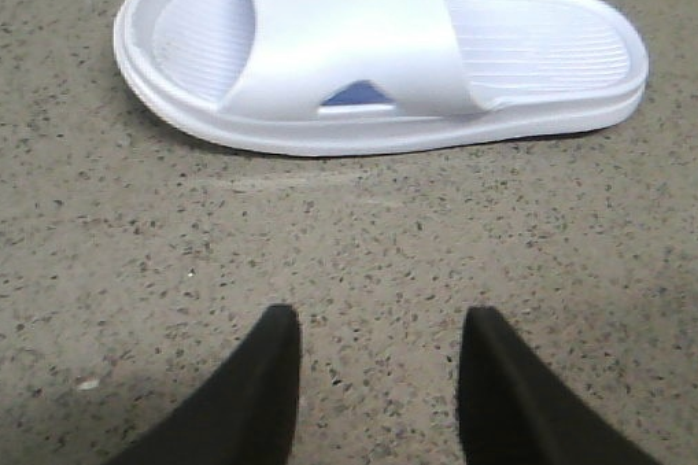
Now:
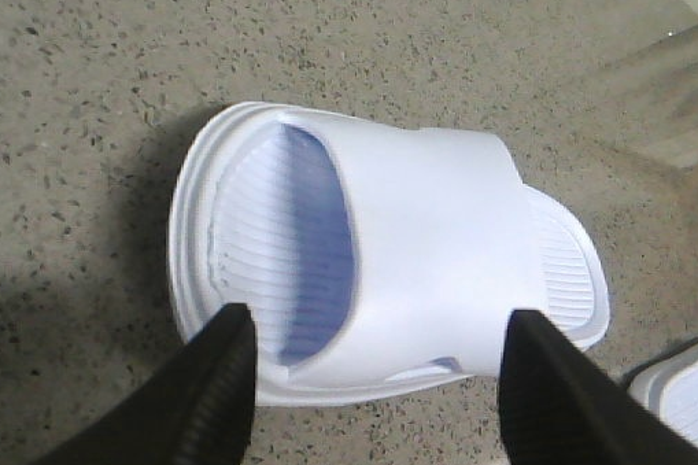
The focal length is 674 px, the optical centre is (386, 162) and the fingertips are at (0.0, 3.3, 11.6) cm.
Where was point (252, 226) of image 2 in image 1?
[202, 33]
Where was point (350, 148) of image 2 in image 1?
out of view
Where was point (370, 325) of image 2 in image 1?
[271, 58]
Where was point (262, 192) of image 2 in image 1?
[213, 14]
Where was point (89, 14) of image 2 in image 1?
out of view
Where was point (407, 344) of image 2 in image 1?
[314, 72]
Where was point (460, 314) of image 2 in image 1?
[362, 45]
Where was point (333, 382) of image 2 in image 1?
[263, 111]
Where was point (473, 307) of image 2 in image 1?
[374, 44]
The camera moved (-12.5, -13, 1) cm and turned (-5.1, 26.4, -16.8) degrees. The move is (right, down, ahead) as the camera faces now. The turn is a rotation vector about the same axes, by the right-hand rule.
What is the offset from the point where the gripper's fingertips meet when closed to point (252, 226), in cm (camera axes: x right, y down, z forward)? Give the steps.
Match in image 1: (202, 33)
Lens distortion: small
Corrected for the turn = (202, 33) rotated by (5.1, -26.4, 16.8) degrees = (-143, -193)
Parallax in y = -193 - 226 = -419 px
Pixels from centre = -193 - 162 = -355 px
Depth = (focal length × move down - pixels from centre × move ahead) / parallax = (674 × (-13) - (-355) × 1) / (-419) = (-8762 - (-355)) / (-419) = -8407 / (-419) = 20.1 cm
Right of the camera = (x - centre x) × depth / focal length = (252 - 386) × 20.1 / 674 = -4.0 cm
Down from the camera = (y - centre y) × depth / focal length = (226 - 162) × 20.1 / 674 = 1.9 cm
Offset = (right, down, depth) - fingertips = (-4.0, 1.9, 20.1) - (0.0, 3.3, 11.6) = (-4.0, -1.4, 8.5) cm
Between the fingers? no
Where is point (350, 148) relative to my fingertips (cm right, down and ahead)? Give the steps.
Match in image 1: out of view, so can't triangulate
Depth ≈ 21.3 cm
Right of the camera = (x - centre x) × depth / focal length = (350 - 386) × 21.3 / 674 = -1.1 cm
Down from the camera = (y - centre y) × depth / focal length = (148 - 162) × 21.3 / 674 = -0.4 cm
Offset = (right, down, depth) - fingertips = (-1.1, -0.4, 21.3) - (0.0, 3.3, 11.6) = (-1.1, -3.7, 9.7) cm
Between the fingers? no
